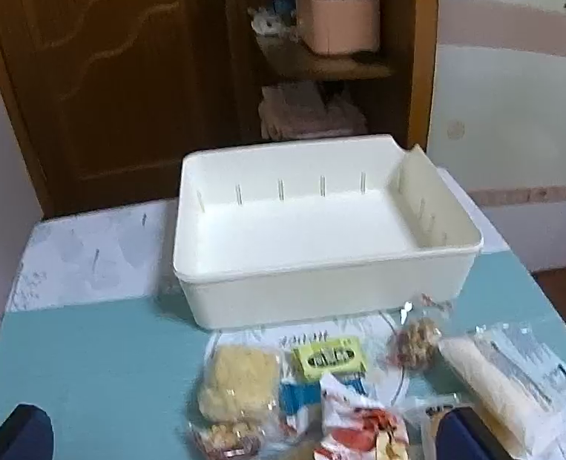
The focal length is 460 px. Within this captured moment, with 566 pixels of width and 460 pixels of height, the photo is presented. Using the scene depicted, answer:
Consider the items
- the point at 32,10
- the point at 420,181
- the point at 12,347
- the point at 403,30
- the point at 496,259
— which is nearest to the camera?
the point at 12,347

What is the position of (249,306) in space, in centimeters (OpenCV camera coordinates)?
(-3.2, 7.3, 43.6)

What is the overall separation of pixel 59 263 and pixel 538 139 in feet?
3.880

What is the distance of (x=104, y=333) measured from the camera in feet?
1.516

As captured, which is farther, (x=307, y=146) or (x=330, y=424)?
(x=307, y=146)

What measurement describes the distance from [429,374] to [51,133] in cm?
157.8

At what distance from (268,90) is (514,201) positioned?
0.850 metres

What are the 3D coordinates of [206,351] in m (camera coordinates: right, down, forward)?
(-0.076, 0.121, 0.441)

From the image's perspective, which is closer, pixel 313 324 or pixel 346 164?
pixel 313 324

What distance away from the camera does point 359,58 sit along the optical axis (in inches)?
41.17

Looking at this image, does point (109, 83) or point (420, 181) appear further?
point (109, 83)

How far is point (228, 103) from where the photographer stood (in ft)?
5.212

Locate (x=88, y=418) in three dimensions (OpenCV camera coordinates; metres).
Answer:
(-0.183, 0.176, 0.377)

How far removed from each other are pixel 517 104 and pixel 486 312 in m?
0.801

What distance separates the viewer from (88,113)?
150.9 cm

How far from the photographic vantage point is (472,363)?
359mm

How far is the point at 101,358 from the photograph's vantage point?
0.434 m

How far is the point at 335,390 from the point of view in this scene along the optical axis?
0.349m

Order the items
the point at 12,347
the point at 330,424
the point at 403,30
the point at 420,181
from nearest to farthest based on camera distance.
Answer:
the point at 330,424
the point at 12,347
the point at 420,181
the point at 403,30

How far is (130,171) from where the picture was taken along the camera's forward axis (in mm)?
1683

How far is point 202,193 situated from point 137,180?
1.198 meters

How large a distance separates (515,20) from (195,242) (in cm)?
91.1

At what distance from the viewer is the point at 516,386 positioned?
0.330m
